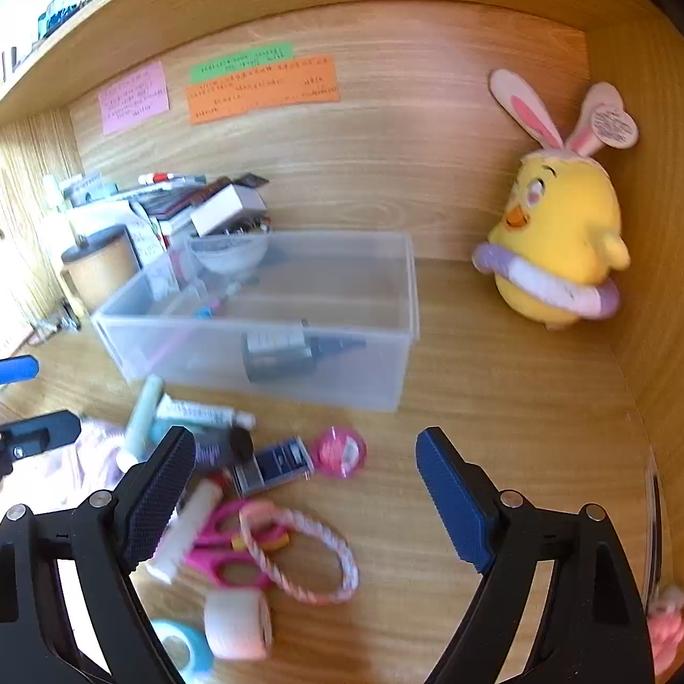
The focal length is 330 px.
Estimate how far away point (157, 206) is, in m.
0.34
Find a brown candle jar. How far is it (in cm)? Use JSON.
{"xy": [98, 266], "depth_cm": 30.7}
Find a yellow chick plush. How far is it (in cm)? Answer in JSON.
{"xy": [559, 250], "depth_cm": 20.1}
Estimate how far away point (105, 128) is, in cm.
37.4
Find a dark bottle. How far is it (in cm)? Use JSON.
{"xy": [288, 345], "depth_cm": 20.6}
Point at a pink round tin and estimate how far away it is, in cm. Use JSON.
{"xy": [341, 450], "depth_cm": 19.7}
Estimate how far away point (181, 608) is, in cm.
13.2
